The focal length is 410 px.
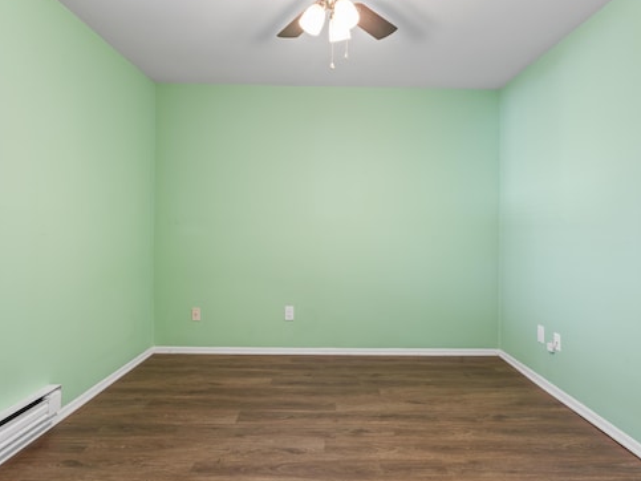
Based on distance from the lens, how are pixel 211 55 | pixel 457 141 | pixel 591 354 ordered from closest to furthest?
pixel 591 354 < pixel 211 55 < pixel 457 141

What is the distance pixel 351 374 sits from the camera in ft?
10.4

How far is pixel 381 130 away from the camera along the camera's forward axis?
366 cm

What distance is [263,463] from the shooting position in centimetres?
195

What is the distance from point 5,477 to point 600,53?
3.66m

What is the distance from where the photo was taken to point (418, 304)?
3675 mm

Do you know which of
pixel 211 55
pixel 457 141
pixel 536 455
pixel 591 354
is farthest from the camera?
pixel 457 141

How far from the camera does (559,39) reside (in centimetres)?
269

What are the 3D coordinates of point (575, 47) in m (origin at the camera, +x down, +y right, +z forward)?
(-1.21, 1.60, 2.54)

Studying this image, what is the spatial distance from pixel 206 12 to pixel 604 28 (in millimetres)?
2261

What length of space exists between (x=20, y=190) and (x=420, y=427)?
96.1 inches

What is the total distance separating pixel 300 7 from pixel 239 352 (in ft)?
8.96

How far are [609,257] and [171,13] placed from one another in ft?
9.38

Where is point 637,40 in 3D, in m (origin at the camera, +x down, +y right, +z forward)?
(-0.99, 1.58, 2.01)

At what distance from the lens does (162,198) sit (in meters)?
3.70

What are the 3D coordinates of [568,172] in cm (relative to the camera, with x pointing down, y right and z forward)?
(-44, 161, 263)

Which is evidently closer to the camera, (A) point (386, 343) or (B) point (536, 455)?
(B) point (536, 455)

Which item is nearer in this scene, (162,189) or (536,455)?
(536,455)

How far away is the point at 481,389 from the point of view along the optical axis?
9.31 feet

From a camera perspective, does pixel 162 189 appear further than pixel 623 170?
Yes

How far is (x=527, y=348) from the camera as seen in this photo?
10.3 feet

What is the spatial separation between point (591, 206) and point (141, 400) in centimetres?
303

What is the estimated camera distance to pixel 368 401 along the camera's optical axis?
2.65 meters
